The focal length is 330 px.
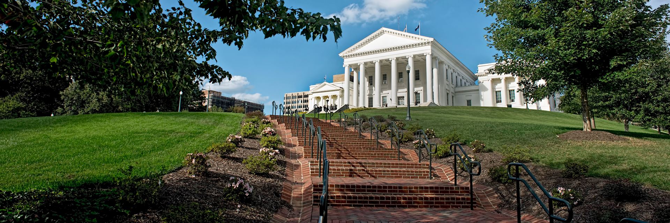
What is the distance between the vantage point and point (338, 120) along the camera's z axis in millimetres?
17891

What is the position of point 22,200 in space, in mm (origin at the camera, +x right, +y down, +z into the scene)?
(-3747, 1065, 3908)

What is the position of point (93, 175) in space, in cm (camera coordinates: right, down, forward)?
(-445, 118, 601)

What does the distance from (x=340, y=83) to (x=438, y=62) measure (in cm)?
2691

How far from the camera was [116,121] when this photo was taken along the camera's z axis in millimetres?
13844

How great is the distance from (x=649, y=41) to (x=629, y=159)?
19.4 feet

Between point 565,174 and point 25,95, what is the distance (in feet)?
145

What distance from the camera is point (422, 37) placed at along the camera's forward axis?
157ft

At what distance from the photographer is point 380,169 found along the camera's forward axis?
8055 millimetres

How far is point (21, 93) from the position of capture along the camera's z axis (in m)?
31.9

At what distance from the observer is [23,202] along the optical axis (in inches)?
150

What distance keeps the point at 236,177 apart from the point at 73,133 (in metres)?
7.89

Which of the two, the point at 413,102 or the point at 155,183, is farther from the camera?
the point at 413,102

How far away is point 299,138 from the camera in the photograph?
1080 centimetres

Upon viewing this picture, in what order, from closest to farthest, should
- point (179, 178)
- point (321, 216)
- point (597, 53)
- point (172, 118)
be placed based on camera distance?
point (321, 216)
point (179, 178)
point (597, 53)
point (172, 118)

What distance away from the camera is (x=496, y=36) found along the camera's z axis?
1427 centimetres

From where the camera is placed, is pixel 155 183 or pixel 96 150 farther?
pixel 96 150

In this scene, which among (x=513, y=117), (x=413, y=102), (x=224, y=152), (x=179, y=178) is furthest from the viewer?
(x=413, y=102)

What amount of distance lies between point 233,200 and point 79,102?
36902 millimetres

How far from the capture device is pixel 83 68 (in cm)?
560

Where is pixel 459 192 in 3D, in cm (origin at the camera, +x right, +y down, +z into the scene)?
(248, 162, 652)

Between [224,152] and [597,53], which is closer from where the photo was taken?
[224,152]

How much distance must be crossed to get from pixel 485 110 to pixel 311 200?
107 ft
